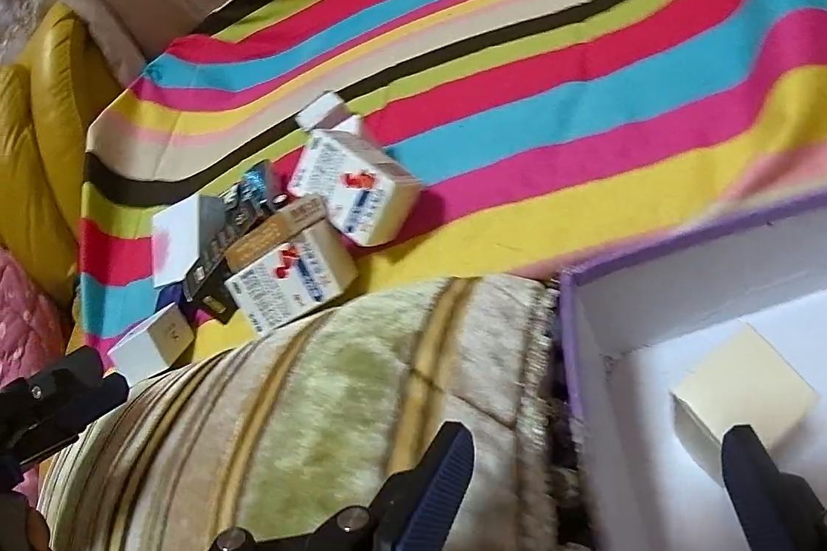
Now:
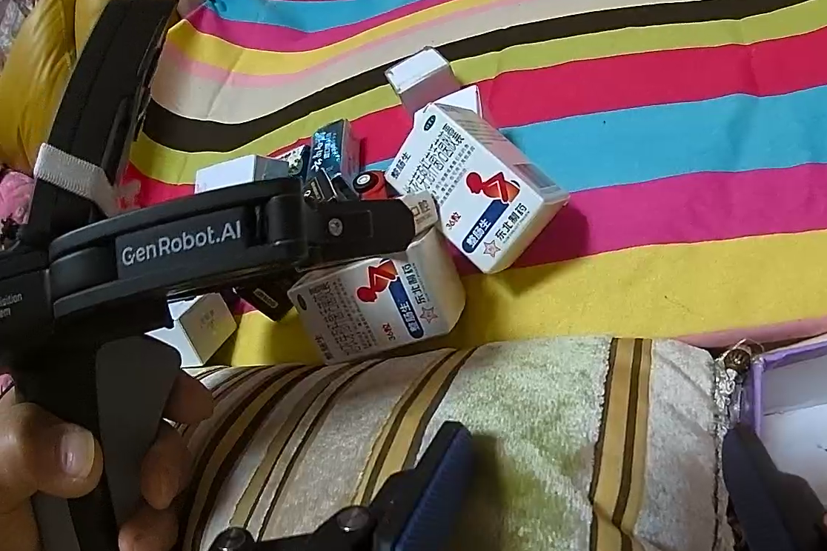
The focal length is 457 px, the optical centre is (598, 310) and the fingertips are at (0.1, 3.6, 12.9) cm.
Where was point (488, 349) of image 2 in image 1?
[363, 295]
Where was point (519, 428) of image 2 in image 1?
[368, 329]
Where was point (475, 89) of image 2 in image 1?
[358, 117]
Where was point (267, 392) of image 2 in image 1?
[194, 380]
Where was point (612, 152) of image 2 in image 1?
[466, 148]
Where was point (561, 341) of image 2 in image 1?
[413, 282]
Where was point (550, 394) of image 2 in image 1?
[393, 307]
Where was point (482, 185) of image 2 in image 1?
[352, 180]
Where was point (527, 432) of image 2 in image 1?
[373, 330]
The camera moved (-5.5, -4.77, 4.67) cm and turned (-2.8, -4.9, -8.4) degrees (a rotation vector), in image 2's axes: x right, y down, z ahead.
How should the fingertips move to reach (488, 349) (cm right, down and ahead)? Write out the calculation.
Match in image 1: (363, 295)
Lens distortion: large, but it has little effect on this depth
Corrected for the turn = (363, 295) rotated by (2.8, 4.9, 8.4) degrees = (415, 243)
Disparity in y = 243 - 349 = -106 px
Pixels from centre = 243 - 310 = -67 px
Depth = (focal length * move down - pixels from centre * move ahead) / disparity = (457 * (-4.77) - (-67) * 4.67) / (-106) = (-2179.89 - (-312.89)) / (-106) = -1867 / (-106) = 17.6 cm
Right of the camera = (x - centre x) * depth / focal length = (488 - 598) * 17.6 / 457 = -4.2 cm
Down from the camera = (y - centre y) * depth / focal length = (349 - 310) * 17.6 / 457 = 1.5 cm
Offset = (right, down, depth) - fingertips = (-4.2, 1.5, 17.6) - (0.1, 3.6, 12.9) = (-4.3, -2.1, 4.7) cm
Between the fingers? no
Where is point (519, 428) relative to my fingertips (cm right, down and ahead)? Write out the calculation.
Match in image 1: (368, 329)
Lens distortion: large, but it has little effect on this depth
Corrected for the turn = (368, 329) rotated by (2.8, 4.9, 8.4) degrees = (416, 277)
Disparity in y = 277 - 428 = -151 px
Pixels from centre = 277 - 310 = -33 px
Depth = (focal length * move down - pixels from centre * move ahead) / disparity = (457 * (-4.77) - (-33) * 4.67) / (-151) = (-2179.89 - (-154.11)) / (-151) = -2025.78 / (-151) = 13.4 cm
Right of the camera ≈ -2.4 cm
Down from the camera ≈ 3.6 cm
Offset = (right, down, depth) - fingertips = (-2.4, 3.6, 13.4) - (0.1, 3.6, 12.9) = (-2.5, 0.0, 0.5) cm
Between the fingers? maybe
